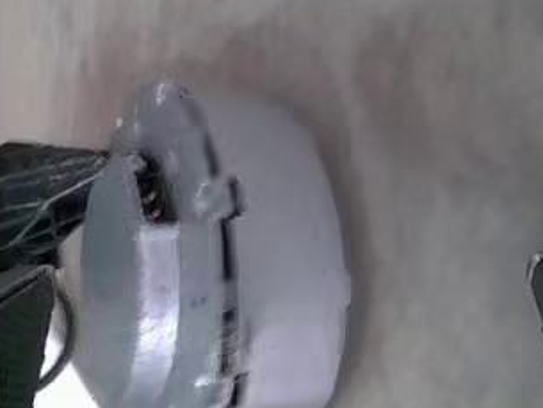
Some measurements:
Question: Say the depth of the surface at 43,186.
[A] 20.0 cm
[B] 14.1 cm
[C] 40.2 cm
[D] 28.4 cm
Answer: [A] 20.0 cm

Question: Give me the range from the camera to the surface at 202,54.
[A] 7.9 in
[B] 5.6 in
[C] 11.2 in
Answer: [A] 7.9 in

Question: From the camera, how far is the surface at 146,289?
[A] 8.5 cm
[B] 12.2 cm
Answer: [B] 12.2 cm

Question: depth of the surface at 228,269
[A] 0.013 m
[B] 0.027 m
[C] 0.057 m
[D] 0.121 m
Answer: [D] 0.121 m

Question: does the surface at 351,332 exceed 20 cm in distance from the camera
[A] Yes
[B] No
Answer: [B] No

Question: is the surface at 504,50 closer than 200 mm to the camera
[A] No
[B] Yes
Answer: [B] Yes

